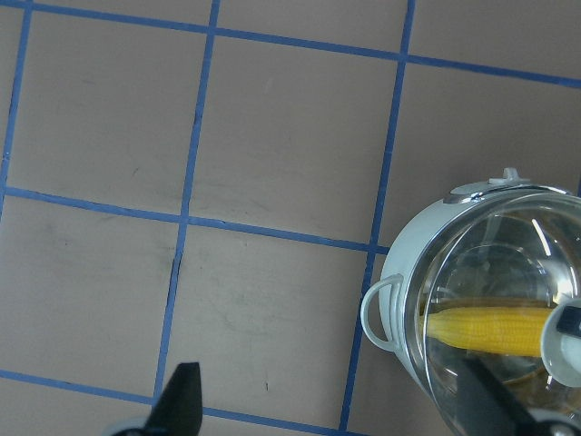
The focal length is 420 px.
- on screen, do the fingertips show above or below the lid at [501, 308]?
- The fingertips appear below the lid at [501, 308] in the frame.
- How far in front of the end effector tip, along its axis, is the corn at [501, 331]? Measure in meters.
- It's 0.260 meters.
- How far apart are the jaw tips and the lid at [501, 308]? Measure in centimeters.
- approx 35.7 centimeters
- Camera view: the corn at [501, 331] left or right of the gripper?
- Right, that's it.
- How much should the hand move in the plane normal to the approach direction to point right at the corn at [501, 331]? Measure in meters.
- Move 0.201 meters right and 0.085 meters down.
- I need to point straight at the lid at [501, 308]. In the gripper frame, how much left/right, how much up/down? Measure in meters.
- You'd move 0.210 meters right and 0.068 meters down.
